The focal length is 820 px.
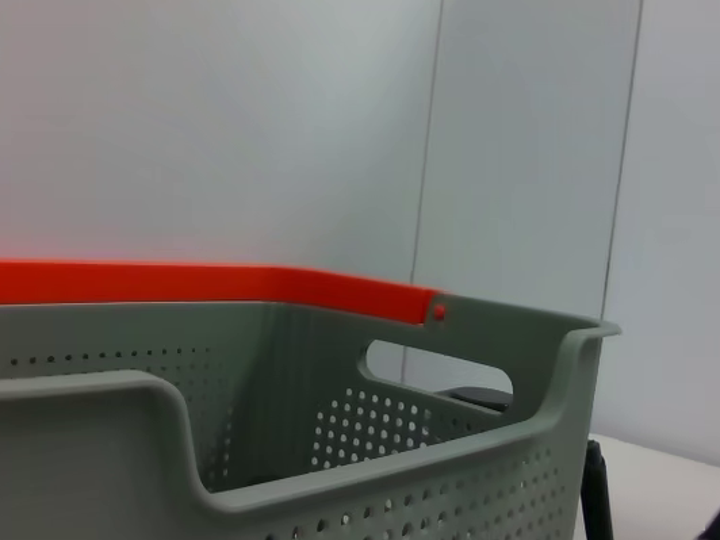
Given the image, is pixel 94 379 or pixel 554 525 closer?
pixel 94 379

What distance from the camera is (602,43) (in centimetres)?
89.9

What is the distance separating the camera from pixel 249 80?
0.545 meters

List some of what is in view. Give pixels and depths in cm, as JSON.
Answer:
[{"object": "orange handle clip", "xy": [171, 282], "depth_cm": 49.9}]

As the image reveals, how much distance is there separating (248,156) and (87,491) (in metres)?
0.378

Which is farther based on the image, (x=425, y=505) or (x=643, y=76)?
(x=643, y=76)

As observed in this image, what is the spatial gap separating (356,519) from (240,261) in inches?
12.47

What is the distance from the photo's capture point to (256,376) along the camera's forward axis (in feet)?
1.786

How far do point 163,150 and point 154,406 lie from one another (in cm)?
32.6

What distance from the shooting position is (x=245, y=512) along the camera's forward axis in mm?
223

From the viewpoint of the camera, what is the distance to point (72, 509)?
0.196 metres

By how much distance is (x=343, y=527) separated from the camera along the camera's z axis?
0.853ft

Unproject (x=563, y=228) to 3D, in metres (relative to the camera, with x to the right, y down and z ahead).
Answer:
(0.218, -0.045, 0.888)

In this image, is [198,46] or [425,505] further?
[198,46]

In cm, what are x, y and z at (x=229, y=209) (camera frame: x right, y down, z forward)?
(-8.7, -4.1, 54.6)

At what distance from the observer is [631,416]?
96.3 cm

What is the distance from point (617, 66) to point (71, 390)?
34.12 inches

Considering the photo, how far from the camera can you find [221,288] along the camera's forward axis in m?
0.523
